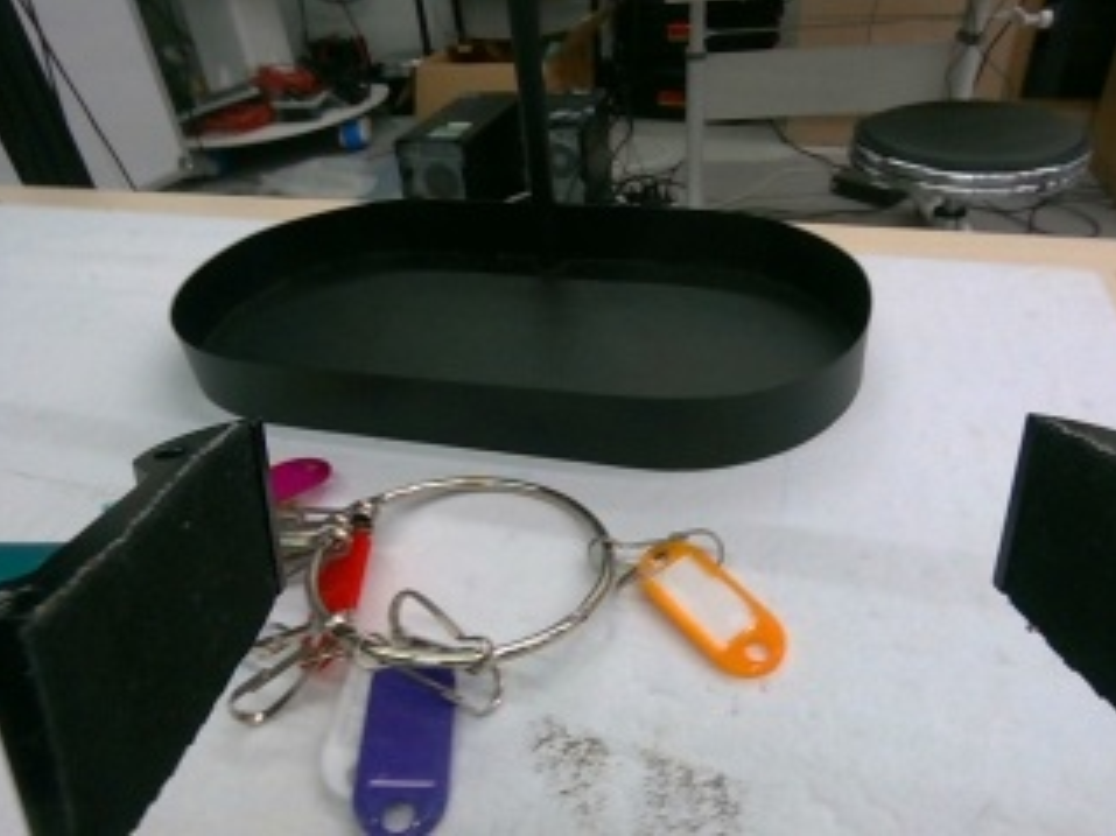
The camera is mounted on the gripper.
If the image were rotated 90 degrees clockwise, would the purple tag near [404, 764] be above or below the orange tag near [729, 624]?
above

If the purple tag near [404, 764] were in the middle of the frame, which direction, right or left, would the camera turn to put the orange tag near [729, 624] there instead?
right

